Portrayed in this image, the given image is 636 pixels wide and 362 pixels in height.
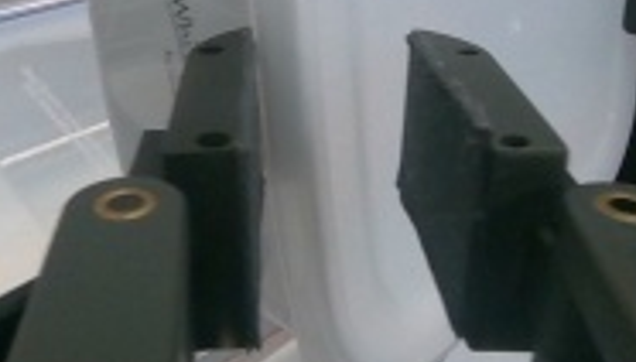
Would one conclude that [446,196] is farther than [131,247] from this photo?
Yes

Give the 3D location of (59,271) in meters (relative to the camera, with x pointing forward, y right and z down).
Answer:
(0.066, -0.023, 0.008)

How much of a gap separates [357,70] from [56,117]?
3.92 inches

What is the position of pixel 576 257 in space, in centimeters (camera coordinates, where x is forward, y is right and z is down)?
(7.5, 2.5, 0.7)

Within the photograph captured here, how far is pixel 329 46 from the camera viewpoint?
0.112m

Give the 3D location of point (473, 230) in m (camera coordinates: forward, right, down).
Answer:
(0.087, 0.018, 0.006)

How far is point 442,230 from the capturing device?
97 millimetres

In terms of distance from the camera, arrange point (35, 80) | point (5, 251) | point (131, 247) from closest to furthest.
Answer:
point (131, 247) → point (5, 251) → point (35, 80)

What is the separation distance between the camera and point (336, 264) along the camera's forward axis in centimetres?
12.6

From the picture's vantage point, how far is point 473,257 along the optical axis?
8.8 cm

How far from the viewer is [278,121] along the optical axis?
11.6 centimetres

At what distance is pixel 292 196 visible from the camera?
0.392 feet

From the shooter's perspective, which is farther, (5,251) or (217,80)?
(5,251)

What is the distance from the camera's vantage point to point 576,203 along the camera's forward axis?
7.9 cm

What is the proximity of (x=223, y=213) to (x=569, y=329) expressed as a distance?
0.127ft

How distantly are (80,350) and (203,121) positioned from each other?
3.7cm

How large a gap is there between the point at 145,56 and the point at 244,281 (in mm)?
87

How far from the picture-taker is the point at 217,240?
85mm

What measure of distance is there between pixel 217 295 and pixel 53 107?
0.122 m

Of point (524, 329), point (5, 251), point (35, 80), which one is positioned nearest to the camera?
point (524, 329)

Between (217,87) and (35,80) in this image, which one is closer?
(217,87)

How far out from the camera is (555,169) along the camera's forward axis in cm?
8.4

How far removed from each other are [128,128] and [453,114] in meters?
0.100
